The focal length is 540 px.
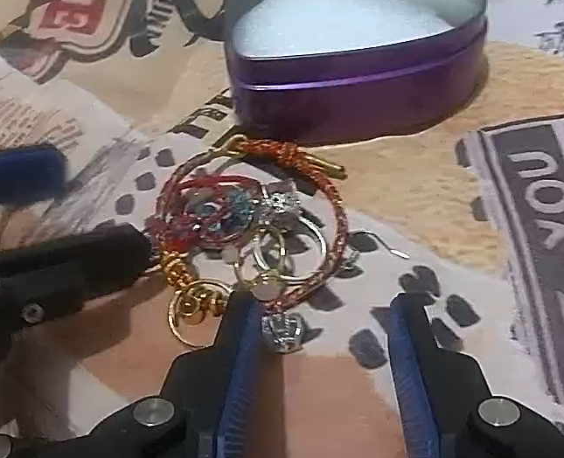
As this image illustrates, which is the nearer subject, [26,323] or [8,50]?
[26,323]

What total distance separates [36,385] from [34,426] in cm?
1.2

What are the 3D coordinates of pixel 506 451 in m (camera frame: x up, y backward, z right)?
(-0.033, -0.069, 0.032)

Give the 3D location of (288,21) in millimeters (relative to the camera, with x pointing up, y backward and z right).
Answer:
(79, -195, 2)

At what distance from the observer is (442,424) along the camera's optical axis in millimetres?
79

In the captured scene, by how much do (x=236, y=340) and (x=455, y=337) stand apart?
0.063 m

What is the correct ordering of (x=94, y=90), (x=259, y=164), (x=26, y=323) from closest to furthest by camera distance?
(x=26, y=323) < (x=259, y=164) < (x=94, y=90)

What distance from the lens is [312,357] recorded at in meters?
0.132

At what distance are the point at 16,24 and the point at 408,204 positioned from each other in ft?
0.840

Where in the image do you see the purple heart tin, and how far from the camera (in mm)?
[359,62], 159 mm

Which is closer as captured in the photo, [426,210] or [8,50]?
[426,210]

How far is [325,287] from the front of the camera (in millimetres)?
146

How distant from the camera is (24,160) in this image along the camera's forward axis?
0.157 meters

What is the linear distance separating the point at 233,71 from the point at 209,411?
0.115 metres

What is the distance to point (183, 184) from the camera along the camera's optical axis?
0.172 m

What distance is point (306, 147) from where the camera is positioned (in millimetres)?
182

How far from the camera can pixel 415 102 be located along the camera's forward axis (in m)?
0.176

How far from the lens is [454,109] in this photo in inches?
7.30
